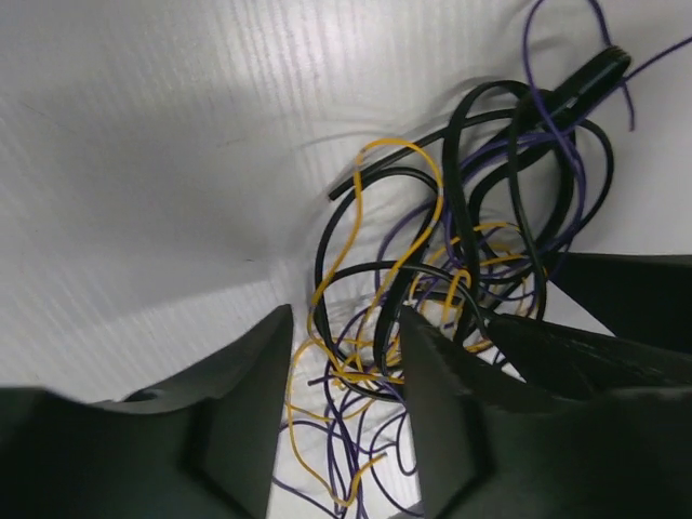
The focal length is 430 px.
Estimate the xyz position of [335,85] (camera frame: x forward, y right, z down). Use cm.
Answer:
(13.6, 0.0, -5.9)

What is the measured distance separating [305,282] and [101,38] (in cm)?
10.0

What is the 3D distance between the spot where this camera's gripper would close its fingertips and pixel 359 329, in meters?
0.038

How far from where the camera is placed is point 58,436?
0.124 ft

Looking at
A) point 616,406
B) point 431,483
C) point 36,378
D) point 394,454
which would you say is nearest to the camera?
point 616,406

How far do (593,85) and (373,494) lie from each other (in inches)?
9.64

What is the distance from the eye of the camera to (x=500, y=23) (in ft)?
0.473

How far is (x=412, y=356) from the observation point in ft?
0.396

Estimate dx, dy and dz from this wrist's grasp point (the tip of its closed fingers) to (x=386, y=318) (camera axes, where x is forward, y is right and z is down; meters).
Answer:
(0.022, 0.022, 0.003)

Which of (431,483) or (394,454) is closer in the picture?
(431,483)

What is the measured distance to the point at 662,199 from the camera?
21.6 centimetres

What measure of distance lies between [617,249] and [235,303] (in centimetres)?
20.3

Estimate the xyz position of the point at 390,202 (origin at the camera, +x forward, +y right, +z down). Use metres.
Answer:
(0.163, 0.021, -0.025)

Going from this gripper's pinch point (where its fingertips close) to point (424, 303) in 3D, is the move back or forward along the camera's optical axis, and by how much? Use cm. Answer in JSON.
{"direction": "forward", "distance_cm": 3.8}

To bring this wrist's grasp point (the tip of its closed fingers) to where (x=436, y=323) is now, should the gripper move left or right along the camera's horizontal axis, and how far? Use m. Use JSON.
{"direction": "right", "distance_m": 0.049}

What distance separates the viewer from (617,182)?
0.199 meters

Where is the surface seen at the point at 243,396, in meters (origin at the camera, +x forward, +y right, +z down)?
(0.086, -0.019, 0.026)

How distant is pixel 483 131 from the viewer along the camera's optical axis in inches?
6.34

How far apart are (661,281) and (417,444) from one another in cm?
14.0

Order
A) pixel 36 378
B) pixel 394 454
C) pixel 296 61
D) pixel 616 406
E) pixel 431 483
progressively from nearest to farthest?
pixel 616 406 < pixel 431 483 < pixel 296 61 < pixel 36 378 < pixel 394 454

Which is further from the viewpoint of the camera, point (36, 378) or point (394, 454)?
point (394, 454)

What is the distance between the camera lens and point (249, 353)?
9.8 cm

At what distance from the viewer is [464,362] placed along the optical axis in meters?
0.091

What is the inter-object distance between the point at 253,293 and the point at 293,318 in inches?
0.74

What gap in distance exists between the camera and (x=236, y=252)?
0.499ft

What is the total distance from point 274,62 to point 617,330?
190mm

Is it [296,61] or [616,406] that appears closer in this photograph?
[616,406]
